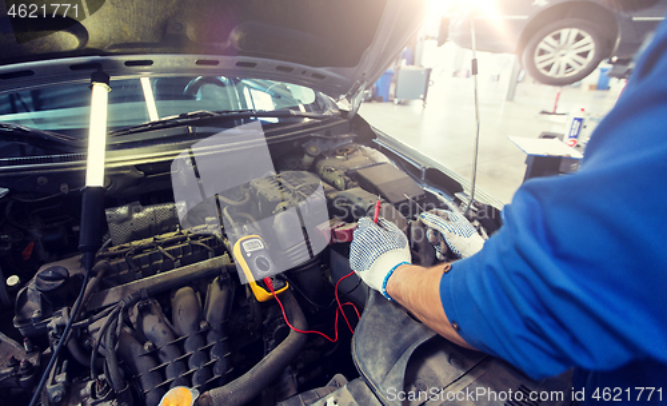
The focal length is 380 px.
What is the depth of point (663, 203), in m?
0.406
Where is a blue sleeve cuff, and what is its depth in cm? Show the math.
Location: (462, 305)
Edges: (451, 265), (475, 347)
Apparent size = sqrt((475 - 451)^2 + (347 - 265)^2) = 85 px
Actual size: about 12.3 cm
Distance from the camera = focal length * actual size / apparent size = 380 * 12.3 / 85 = 55.0 cm
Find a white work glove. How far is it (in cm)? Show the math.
Location: (378, 253)
Edges: (378, 290), (379, 219)
Apparent size = sqrt((379 - 378)^2 + (290 - 219)^2) = 71 px
Actual size: about 14.6 cm
Distance from the camera = focal length * actual size / apparent size = 380 * 14.6 / 71 = 78.1 cm
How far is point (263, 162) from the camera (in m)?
1.210
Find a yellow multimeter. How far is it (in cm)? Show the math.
Location: (258, 266)
Edges: (243, 238), (272, 297)
Apparent size = sqrt((272 - 243)^2 + (297 - 238)^2) = 66 px
Actual size: about 14.8 cm
Distance from the camera = focal length * actual size / apparent size = 380 * 14.8 / 66 = 85.2 cm
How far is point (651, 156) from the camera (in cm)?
40.6
